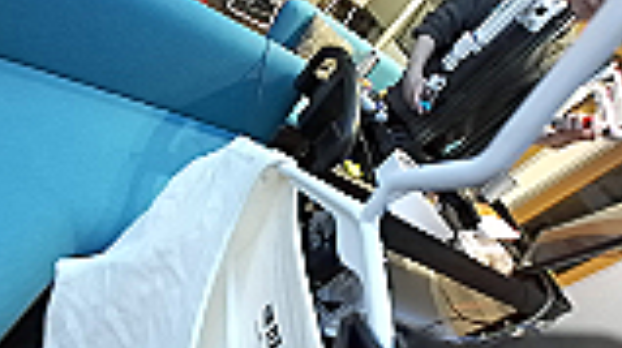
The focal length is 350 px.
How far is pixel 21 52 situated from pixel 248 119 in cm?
61.3

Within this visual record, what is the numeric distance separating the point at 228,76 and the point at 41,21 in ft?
1.545

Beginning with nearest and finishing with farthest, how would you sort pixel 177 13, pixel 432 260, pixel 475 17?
pixel 432 260 < pixel 177 13 < pixel 475 17

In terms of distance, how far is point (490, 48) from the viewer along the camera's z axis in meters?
1.047

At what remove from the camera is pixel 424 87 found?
1.171 metres

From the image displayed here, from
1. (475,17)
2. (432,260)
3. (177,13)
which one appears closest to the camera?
(432,260)

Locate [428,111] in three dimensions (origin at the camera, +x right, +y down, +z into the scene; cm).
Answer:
(39.0, -20.8, 118.5)

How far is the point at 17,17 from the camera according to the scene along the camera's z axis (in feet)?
2.604

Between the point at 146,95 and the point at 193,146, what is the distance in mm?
200

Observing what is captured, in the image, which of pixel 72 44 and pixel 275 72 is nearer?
pixel 72 44

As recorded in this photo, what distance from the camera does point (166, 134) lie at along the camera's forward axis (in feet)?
3.471

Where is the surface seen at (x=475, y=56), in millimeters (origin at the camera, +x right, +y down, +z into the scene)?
(492, -352, 1070)

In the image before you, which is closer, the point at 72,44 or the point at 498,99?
the point at 72,44

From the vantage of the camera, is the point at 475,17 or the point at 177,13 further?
the point at 475,17

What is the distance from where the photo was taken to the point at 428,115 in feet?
3.914

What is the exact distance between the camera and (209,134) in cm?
118.8

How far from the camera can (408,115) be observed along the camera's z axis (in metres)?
1.245

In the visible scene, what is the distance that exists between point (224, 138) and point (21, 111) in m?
0.560

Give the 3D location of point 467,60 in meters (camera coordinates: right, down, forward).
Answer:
(0.475, -0.345, 1.086)

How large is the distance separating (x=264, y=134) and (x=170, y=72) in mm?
369

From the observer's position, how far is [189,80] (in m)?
1.032

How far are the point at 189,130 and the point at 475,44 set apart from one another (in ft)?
3.014

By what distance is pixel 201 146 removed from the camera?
1.119 meters
